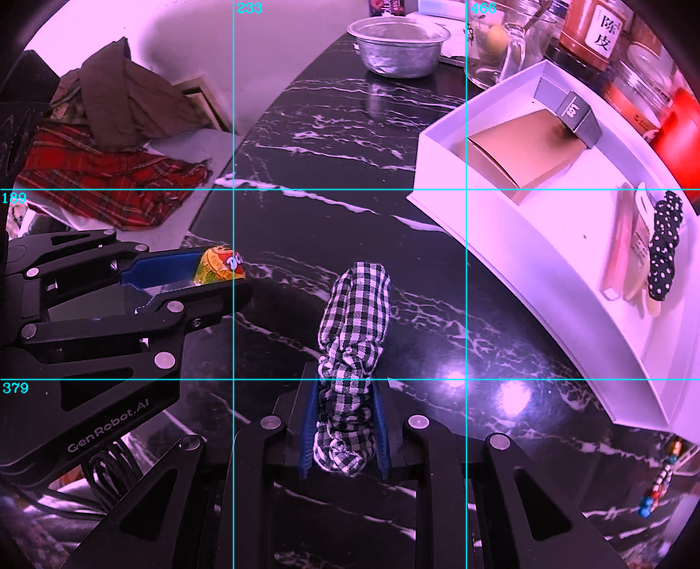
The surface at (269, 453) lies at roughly 3 inches from the camera.
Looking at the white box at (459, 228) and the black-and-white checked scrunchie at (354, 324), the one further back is the white box.
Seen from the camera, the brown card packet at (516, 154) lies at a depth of 5 inches.
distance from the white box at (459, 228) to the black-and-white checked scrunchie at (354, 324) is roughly 3 inches
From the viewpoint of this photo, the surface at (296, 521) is 5 inches away.
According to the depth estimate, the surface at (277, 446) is 3 inches from the camera.
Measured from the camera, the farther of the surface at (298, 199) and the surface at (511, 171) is the surface at (298, 199).
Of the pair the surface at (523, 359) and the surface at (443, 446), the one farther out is the surface at (523, 359).
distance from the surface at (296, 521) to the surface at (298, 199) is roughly 8 inches
